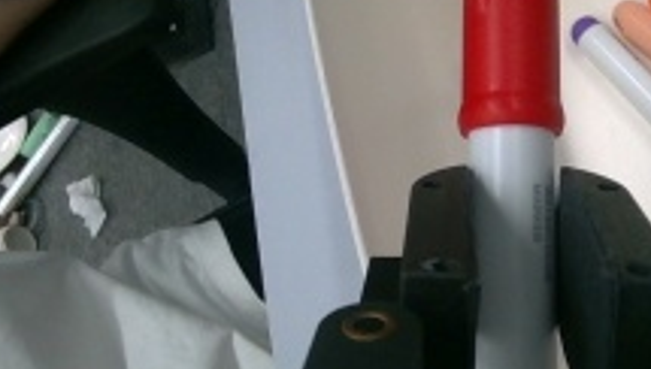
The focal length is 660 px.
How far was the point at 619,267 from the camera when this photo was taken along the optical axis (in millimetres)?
70

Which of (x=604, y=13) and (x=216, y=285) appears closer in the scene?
(x=604, y=13)

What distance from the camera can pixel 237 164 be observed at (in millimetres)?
648

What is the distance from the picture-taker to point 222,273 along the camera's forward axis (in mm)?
472

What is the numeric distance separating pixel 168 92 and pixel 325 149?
0.767 feet

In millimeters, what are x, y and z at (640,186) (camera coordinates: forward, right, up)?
(254, 130, -1)

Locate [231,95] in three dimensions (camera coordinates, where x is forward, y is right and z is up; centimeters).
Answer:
(133.2, -17.5, 17.5)

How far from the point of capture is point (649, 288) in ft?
0.219

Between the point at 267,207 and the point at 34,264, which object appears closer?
the point at 267,207

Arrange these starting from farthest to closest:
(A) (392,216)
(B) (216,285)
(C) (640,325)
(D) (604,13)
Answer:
(B) (216,285), (D) (604,13), (A) (392,216), (C) (640,325)

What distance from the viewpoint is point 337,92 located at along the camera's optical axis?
0.183 meters

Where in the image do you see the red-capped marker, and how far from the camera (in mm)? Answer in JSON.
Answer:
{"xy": [510, 4], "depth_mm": 100}

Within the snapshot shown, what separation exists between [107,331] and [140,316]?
0.071 ft

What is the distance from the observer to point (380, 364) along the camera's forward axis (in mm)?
64

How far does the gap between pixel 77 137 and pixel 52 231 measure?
209mm

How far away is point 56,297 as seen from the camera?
442mm

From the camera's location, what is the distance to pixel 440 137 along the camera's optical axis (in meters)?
0.234

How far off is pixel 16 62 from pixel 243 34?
0.490 feet
